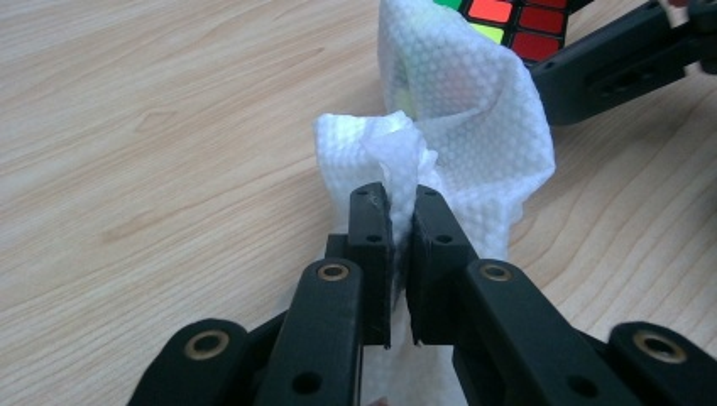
Q1. Depth estimate for the point at (513, 173), please.
A1. I'd estimate 10.0 cm.

Q2. Which is nearer in depth, the crumpled white wipe seen at (457, 144) or the point at (137, 112)?
A2. The crumpled white wipe seen at (457, 144) is in front.

Q3. For this image, determine the depth of the point at (587, 313).
A3. 12.9 cm.

Q4. Compute the depth of the point at (376, 110) in camera coordinates.
A4. Close to 18.9 cm.

Q5. Can you tell how far the point at (335, 110) is from the camera?
A5. Depth: 18.9 cm.

